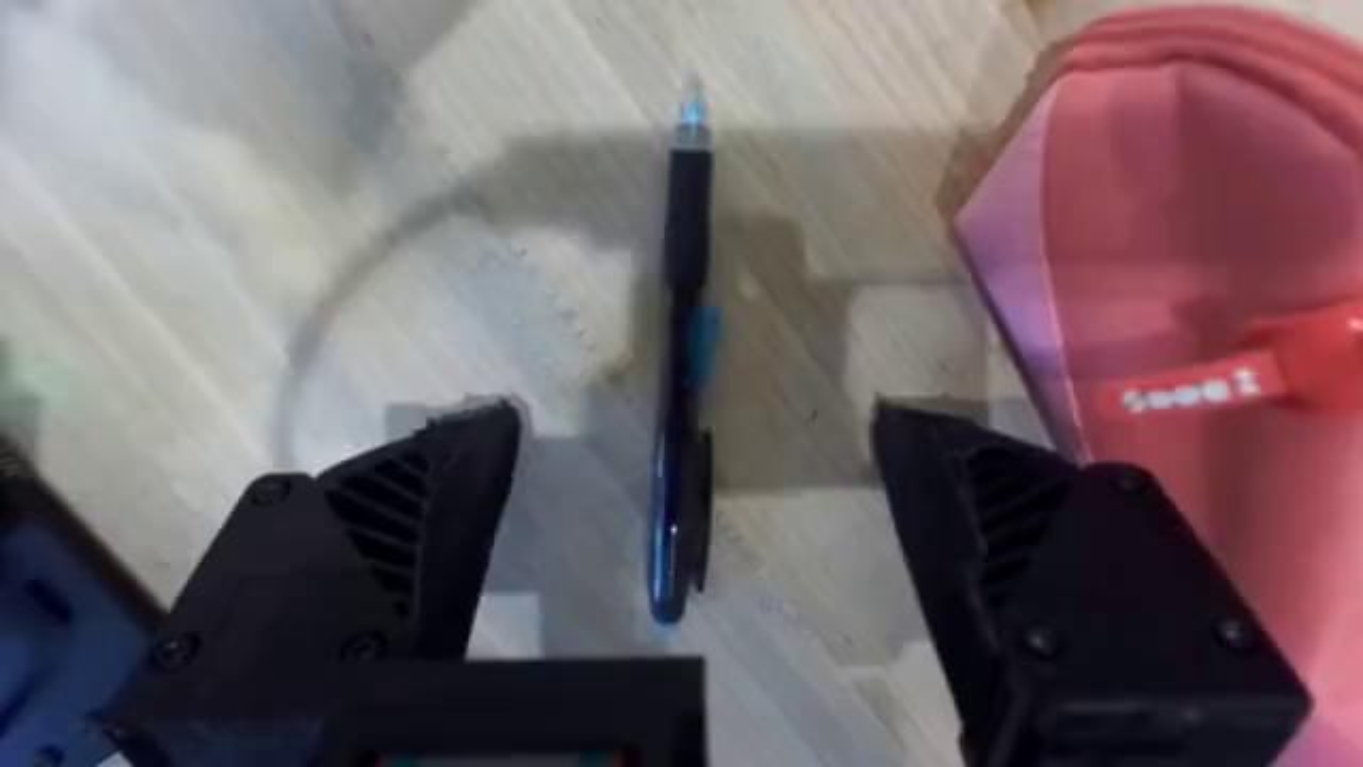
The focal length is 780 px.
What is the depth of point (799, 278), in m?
0.21
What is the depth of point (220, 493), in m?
0.22
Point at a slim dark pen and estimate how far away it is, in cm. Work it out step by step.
Pixel: (678, 514)
Edges: (674, 621), (700, 98)
Size in pixels = √((700 - 674)² + (621 - 98)²) = 524 px
Real size ≈ 14.0 cm
Depth = focal length × real size / size in pixels = 780 × 14.0 / 524 = 20.8 cm
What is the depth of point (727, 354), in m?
0.21
